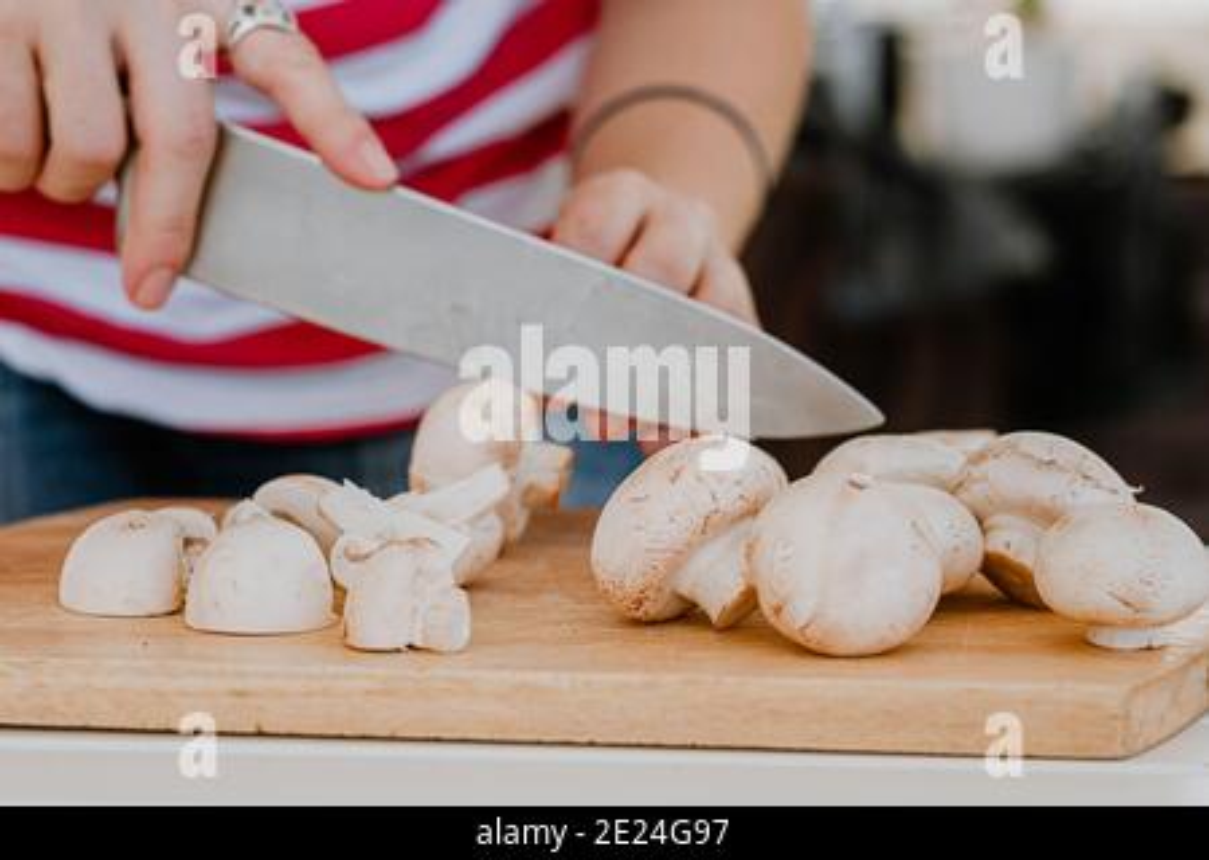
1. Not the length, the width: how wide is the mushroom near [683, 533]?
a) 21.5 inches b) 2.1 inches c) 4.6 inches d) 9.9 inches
b
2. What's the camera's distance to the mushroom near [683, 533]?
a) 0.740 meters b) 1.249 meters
a
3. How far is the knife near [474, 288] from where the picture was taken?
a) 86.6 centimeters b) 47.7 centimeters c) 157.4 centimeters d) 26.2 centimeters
a
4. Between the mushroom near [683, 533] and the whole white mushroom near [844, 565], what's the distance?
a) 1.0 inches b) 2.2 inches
b
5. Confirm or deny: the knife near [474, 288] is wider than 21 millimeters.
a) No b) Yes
b
